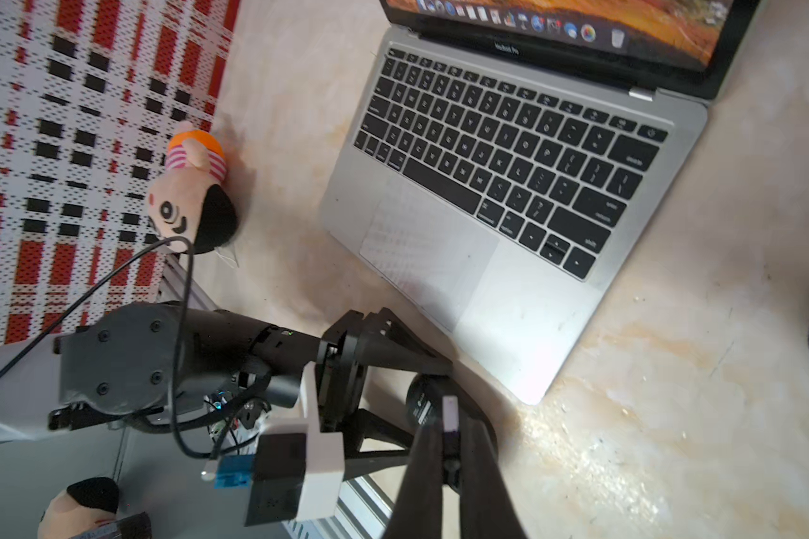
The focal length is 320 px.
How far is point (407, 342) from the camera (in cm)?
26.6
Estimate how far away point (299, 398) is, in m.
0.226
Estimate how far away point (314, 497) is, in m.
0.170
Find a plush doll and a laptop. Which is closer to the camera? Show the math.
Plush doll: at (190, 208), depth ≈ 42.5 cm
Laptop: at (532, 116), depth ≈ 24.8 cm
Depths: 24.8 < 42.5
Closer: laptop
